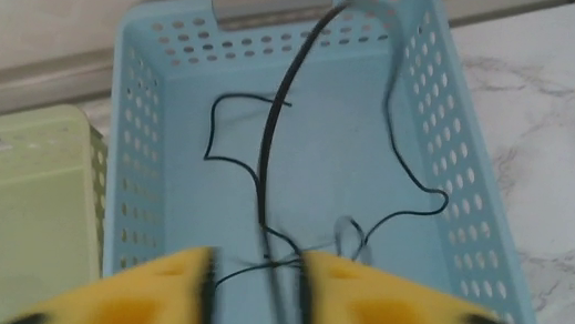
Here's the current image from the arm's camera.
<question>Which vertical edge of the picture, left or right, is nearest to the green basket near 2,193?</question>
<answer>left</answer>
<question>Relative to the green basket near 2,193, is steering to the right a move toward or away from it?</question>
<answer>away from</answer>
